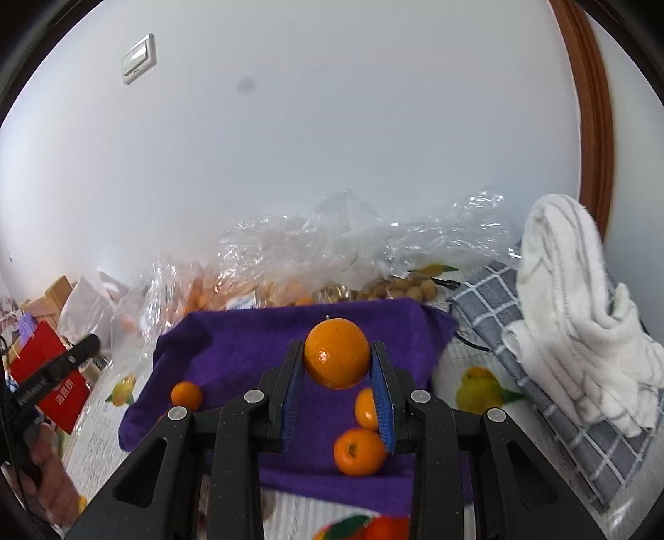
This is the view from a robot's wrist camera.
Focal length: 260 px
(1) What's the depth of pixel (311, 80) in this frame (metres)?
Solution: approx. 0.272 metres
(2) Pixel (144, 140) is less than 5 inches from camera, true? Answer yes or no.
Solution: no
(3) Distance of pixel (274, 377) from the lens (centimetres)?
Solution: approx. 8.8 centimetres
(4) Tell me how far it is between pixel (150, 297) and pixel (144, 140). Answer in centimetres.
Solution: approx. 29.0 centimetres
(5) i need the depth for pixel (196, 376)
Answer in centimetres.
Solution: approx. 28.6 centimetres
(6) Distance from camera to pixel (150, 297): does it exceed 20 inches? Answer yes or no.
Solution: no
